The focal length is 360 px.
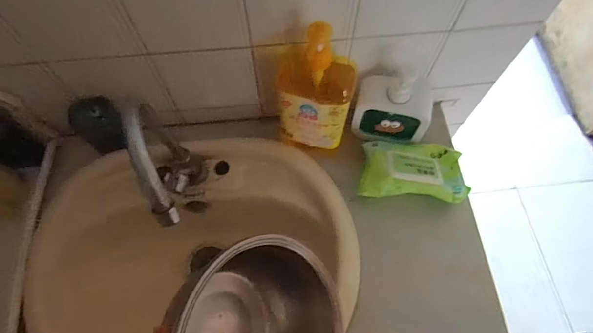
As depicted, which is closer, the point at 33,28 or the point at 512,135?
the point at 33,28

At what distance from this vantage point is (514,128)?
164.6cm

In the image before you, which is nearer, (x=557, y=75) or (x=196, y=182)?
(x=196, y=182)

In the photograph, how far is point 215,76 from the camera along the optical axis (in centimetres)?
65.6

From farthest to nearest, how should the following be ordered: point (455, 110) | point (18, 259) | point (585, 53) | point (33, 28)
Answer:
point (585, 53) > point (455, 110) > point (18, 259) > point (33, 28)

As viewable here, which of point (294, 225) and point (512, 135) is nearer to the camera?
point (294, 225)

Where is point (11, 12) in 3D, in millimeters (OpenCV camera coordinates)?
(-359, -194, 459)

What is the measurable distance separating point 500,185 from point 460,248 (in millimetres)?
1354

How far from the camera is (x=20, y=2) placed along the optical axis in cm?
46.1

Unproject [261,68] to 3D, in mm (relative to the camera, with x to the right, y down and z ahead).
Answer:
(-55, -153, 570)

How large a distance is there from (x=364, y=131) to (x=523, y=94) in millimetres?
1271

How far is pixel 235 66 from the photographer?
25.73 inches

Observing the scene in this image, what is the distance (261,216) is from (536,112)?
4.748 feet

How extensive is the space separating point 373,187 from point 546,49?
1.399 metres

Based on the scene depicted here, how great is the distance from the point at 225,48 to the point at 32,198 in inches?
16.13

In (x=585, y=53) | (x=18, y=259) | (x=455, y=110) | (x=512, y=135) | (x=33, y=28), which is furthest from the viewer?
(x=512, y=135)

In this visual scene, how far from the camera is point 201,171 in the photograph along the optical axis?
2.078ft

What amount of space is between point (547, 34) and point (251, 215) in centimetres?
153.8

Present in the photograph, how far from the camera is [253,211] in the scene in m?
0.635

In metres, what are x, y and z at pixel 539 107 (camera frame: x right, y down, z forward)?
(1.020, -0.249, 1.530)

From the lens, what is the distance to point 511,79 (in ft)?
5.279

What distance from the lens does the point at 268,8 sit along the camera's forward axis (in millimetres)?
490

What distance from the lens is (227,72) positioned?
25.93 inches
